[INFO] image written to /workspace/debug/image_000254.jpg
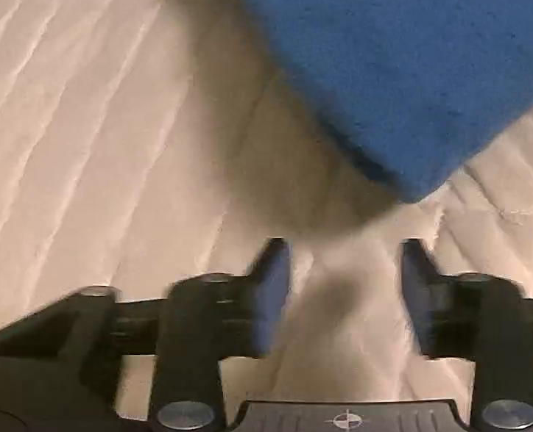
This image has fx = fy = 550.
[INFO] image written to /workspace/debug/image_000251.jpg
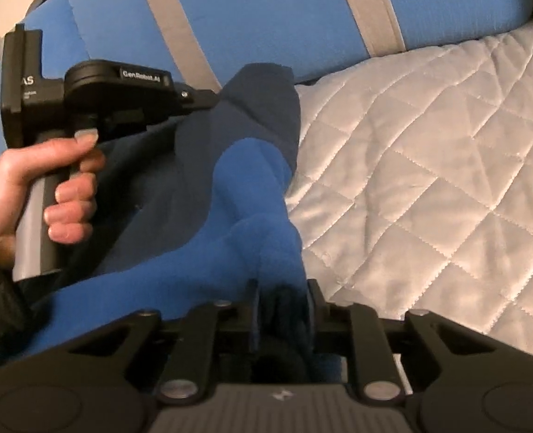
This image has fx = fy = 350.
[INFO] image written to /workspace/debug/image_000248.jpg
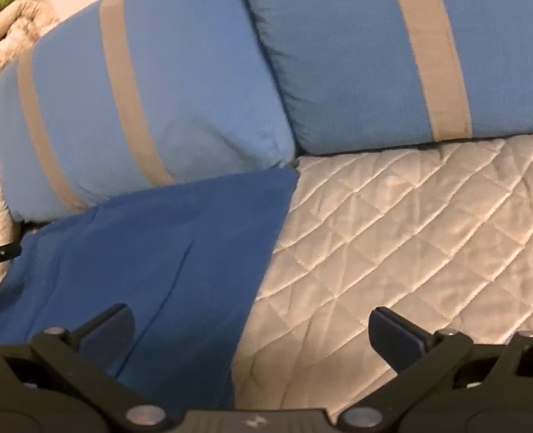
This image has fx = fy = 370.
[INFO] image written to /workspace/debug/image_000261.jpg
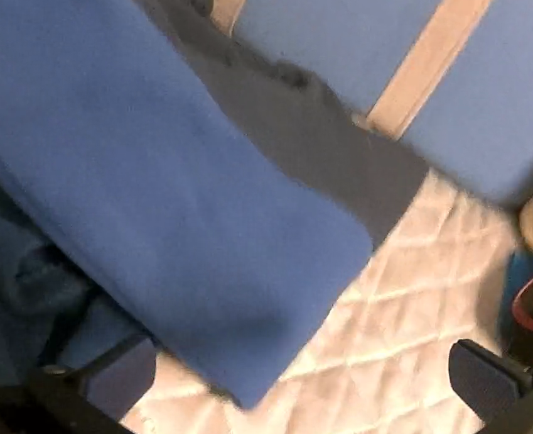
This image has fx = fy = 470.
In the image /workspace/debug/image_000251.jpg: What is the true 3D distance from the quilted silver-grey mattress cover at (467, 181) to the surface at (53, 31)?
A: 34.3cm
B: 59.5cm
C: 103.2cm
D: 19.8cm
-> B
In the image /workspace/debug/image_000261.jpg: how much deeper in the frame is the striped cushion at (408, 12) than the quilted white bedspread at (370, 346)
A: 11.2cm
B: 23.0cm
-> A
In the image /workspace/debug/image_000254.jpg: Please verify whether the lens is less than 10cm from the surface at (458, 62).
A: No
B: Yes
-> A
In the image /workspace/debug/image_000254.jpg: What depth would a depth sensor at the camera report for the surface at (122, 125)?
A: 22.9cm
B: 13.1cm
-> A
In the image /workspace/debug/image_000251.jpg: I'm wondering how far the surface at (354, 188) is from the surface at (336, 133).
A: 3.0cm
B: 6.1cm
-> B
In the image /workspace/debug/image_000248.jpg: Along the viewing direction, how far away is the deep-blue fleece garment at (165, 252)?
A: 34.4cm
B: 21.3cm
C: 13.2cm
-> A
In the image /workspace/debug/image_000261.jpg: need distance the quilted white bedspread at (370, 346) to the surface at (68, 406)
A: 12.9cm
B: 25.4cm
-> B
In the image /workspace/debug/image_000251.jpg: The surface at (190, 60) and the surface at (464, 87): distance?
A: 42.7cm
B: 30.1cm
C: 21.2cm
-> B
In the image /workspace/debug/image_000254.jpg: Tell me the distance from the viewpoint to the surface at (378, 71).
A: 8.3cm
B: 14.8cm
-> B
